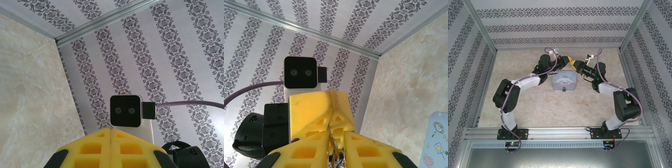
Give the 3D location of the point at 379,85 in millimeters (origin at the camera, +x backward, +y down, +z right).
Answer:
(-674, 0, 213)

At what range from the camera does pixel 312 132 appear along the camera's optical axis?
0.096 metres

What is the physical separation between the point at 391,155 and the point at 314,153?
0.037m

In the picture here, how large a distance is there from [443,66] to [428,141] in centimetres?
21.0

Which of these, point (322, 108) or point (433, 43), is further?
point (433, 43)

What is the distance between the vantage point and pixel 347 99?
4.46 inches

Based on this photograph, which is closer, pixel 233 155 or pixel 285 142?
pixel 285 142

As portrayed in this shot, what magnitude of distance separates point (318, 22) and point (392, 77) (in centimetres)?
46.0

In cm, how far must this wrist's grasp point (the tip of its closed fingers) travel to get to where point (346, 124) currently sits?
1.2

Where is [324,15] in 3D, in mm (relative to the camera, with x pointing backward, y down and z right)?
(-642, -326, -52)

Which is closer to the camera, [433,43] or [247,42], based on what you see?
[433,43]

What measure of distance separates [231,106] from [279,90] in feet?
0.859

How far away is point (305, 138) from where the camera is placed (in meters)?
0.078

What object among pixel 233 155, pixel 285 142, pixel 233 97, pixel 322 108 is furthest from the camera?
pixel 233 155

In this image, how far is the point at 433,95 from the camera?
33.5 cm

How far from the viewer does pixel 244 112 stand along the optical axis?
0.732 m

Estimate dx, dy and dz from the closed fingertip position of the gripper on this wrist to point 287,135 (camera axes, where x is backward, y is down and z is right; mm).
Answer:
(-52, 17, -52)

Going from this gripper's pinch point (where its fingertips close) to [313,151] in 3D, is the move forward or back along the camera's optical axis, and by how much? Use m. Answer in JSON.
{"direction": "back", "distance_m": 0.023}

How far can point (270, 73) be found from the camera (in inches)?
30.17

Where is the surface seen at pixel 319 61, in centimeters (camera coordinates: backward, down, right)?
(-81.1, -14.4, -9.8)

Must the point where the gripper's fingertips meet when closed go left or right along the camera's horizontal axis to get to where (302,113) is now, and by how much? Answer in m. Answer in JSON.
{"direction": "left", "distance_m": 0.025}

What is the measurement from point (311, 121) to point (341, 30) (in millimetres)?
704

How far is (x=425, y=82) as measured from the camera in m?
0.376

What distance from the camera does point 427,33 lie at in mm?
430

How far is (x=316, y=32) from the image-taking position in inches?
31.61

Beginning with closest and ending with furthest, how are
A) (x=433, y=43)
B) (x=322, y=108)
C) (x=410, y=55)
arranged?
(x=322, y=108), (x=433, y=43), (x=410, y=55)

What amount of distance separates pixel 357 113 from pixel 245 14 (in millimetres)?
862
